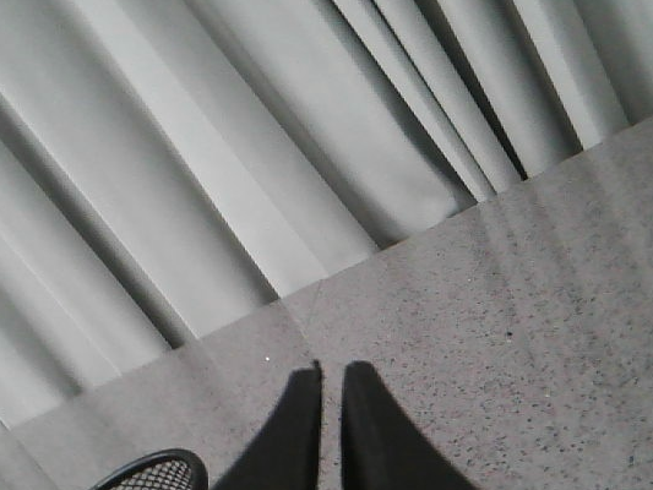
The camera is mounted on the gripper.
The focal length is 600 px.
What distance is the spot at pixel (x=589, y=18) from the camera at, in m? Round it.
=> 0.56 metres
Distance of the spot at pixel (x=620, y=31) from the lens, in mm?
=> 554 millimetres
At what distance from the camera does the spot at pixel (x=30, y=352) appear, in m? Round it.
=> 0.77 metres
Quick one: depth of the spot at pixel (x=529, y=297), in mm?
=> 405 millimetres
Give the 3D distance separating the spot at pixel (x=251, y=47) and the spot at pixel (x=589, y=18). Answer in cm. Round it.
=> 32 centimetres
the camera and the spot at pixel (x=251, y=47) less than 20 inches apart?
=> no
